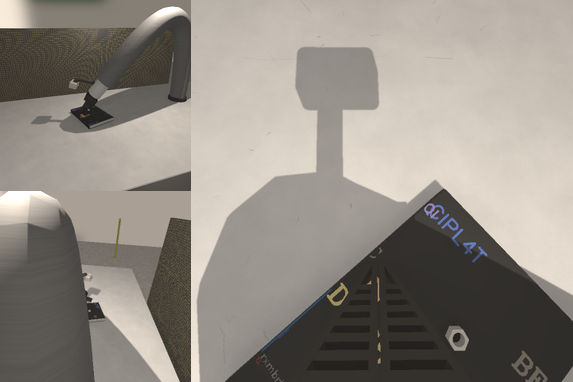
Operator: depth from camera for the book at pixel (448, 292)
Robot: about 114 millimetres
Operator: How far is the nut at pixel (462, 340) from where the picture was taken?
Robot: about 105 millimetres
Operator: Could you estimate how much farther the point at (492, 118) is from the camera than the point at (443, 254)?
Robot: about 47 millimetres
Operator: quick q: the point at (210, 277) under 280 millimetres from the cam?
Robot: yes
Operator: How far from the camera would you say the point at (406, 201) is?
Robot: about 143 millimetres
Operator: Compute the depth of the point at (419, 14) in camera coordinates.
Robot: about 194 millimetres
